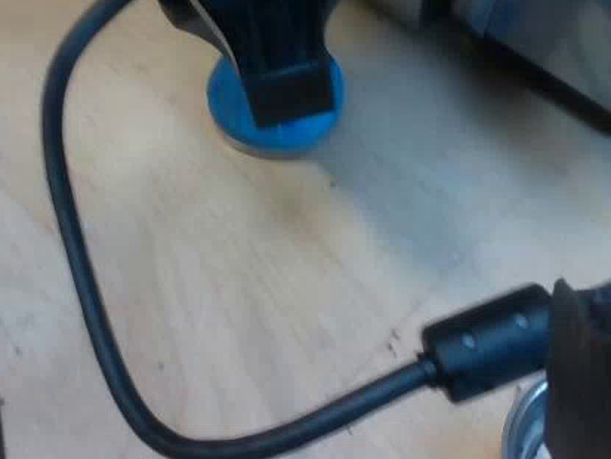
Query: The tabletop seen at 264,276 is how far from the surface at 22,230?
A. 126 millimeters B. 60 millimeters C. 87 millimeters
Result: C
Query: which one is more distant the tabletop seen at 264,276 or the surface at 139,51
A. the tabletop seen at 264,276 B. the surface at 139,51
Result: B
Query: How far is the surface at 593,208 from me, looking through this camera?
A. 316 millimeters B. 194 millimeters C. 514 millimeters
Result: A
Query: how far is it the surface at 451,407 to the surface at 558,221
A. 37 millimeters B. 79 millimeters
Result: B
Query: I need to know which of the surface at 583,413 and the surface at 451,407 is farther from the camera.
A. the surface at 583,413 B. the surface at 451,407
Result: B
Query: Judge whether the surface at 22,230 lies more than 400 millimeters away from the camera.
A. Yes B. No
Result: B
